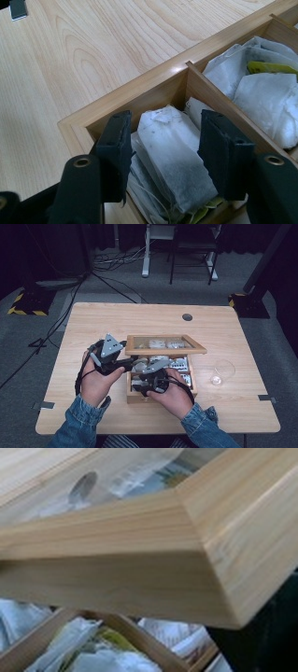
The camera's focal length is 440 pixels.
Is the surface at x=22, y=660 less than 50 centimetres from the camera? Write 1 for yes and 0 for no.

1

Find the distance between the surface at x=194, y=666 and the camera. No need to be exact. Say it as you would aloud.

twenty-two centimetres

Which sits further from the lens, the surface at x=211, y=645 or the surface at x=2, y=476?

the surface at x=2, y=476

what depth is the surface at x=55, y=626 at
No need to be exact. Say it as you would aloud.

twenty-two centimetres

